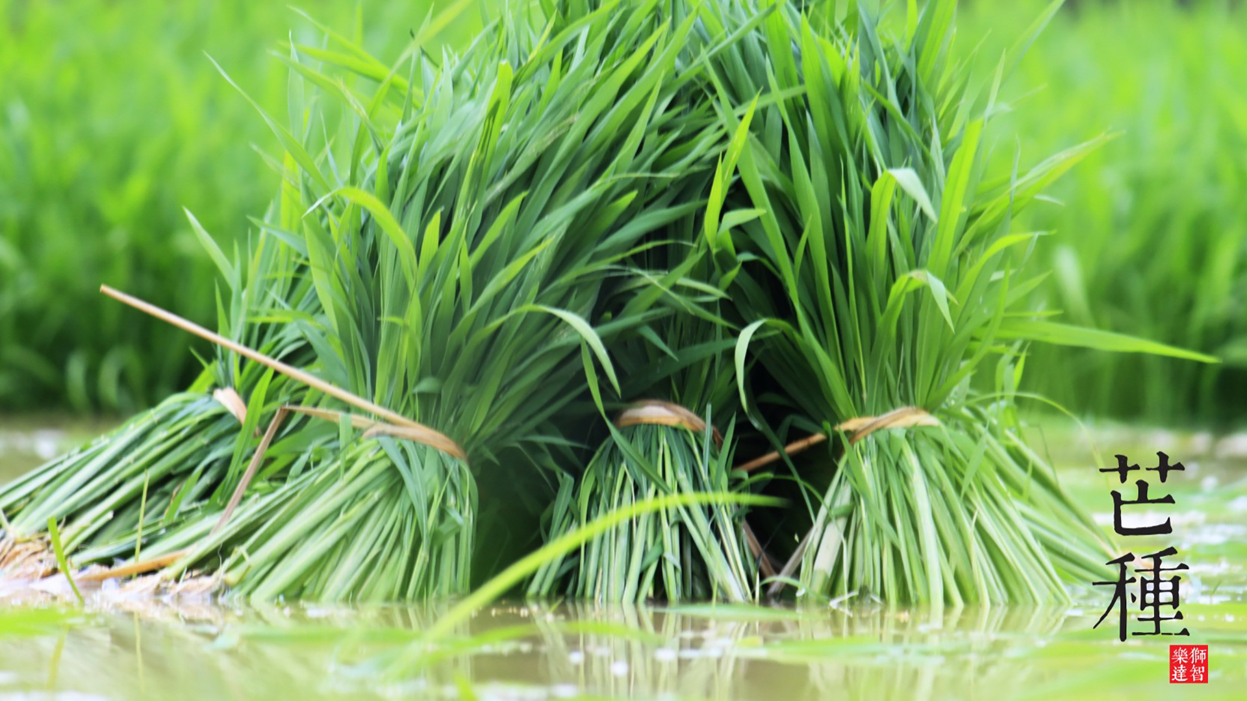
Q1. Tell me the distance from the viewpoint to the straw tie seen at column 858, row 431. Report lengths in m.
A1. Its depth is about 1.034 m.

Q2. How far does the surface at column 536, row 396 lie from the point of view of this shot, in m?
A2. Maybe 1.031 m.

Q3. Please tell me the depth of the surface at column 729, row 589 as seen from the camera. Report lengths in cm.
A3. Its depth is about 99.0 cm.

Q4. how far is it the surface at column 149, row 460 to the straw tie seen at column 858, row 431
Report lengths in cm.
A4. 42.7 cm

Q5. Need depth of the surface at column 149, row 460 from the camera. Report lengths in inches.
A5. The surface at column 149, row 460 sits about 44.0 in away.

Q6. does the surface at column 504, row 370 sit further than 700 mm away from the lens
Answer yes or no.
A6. yes

